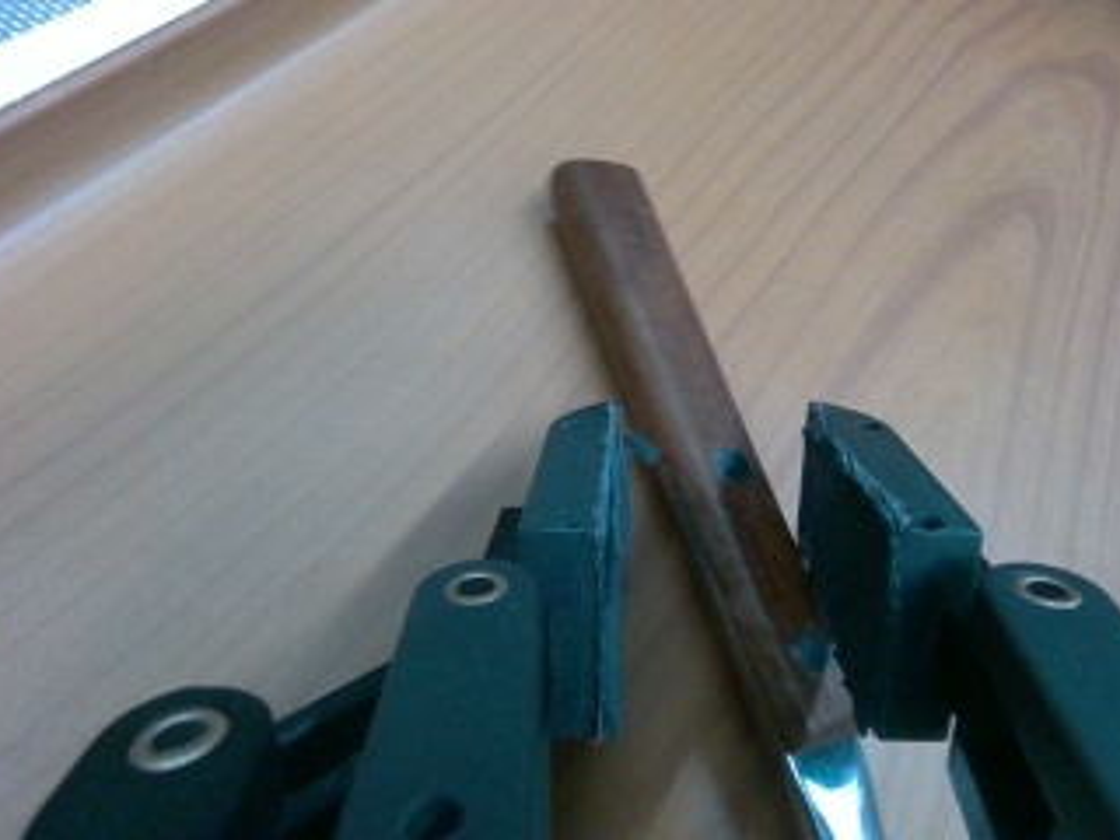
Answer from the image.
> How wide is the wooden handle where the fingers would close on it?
0.013 m
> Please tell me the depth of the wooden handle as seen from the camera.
0.102 m
